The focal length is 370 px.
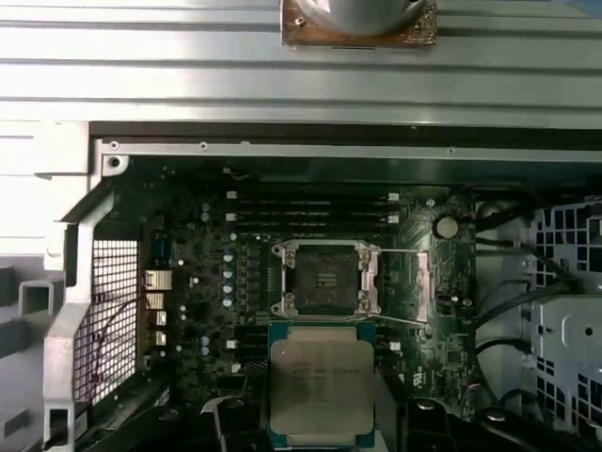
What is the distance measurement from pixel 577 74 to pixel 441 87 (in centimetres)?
14.2

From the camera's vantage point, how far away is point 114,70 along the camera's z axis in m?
0.381

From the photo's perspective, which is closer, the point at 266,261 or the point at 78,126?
the point at 78,126

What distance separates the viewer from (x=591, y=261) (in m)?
0.294

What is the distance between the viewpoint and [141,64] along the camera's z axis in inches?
15.00

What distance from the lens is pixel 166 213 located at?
353 millimetres

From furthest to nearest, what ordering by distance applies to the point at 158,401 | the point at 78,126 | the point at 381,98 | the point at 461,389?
the point at 381,98, the point at 461,389, the point at 158,401, the point at 78,126

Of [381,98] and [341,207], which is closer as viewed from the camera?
[341,207]

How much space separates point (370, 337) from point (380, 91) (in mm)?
297

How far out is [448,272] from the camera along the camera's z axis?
35.5 centimetres

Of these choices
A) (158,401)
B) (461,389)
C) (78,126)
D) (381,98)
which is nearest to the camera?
(78,126)

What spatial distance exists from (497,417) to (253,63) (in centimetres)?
37.2

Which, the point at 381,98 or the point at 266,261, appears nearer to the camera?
the point at 266,261

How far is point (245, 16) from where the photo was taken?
38.4 centimetres

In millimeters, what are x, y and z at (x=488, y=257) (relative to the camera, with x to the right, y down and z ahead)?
(189, 28, 370)

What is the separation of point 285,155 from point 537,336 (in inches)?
9.13

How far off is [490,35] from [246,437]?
0.442 metres

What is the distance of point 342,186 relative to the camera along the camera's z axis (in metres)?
0.355

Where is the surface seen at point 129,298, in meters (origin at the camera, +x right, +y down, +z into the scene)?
(-0.138, 0.055, 0.301)

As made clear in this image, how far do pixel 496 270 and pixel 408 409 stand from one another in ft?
1.011

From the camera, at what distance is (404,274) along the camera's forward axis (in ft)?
1.162

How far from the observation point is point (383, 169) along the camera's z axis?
297 mm

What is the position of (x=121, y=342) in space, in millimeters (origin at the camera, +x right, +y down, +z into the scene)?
(-137, 87, 287)
